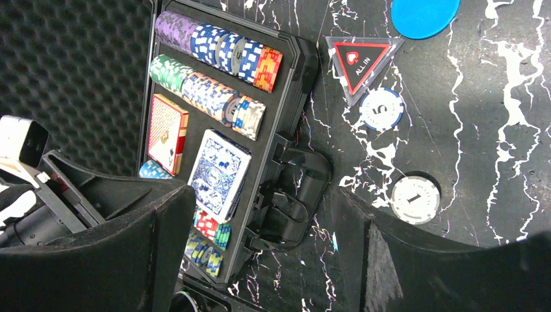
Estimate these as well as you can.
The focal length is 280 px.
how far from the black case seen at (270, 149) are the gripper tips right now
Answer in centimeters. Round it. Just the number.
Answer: 14
